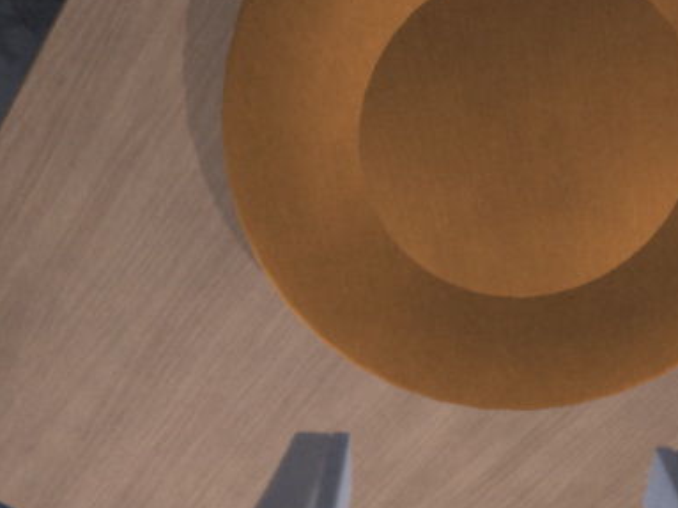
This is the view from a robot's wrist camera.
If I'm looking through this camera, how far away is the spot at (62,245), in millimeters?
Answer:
333 mm from the camera.
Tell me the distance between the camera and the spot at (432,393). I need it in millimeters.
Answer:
Estimated at 319 mm.
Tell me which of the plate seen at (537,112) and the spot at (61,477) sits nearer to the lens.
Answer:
The plate seen at (537,112) is in front.
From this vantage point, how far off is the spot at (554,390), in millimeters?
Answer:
About 313 mm from the camera.
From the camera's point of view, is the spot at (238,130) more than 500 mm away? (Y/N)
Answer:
N
